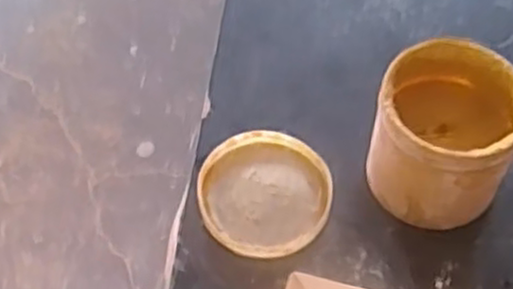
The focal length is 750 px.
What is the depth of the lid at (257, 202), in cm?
48.6
